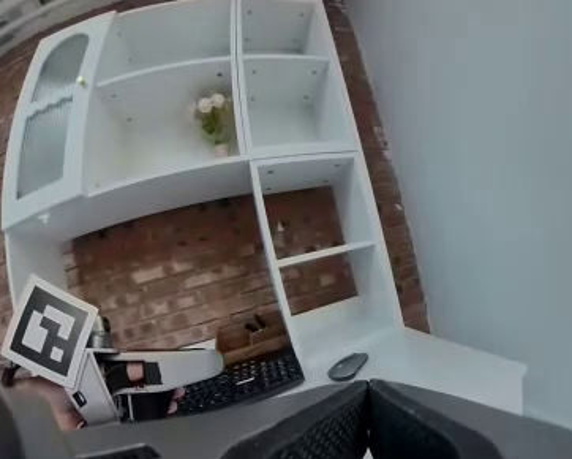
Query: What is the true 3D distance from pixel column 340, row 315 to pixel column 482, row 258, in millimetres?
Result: ~512mm
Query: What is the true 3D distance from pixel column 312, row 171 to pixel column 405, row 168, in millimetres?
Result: ~464mm
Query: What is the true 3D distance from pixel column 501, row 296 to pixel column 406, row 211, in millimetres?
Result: ~539mm
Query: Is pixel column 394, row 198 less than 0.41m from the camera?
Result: Nope
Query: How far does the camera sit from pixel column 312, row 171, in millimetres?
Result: ~692mm
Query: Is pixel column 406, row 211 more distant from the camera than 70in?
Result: Nope
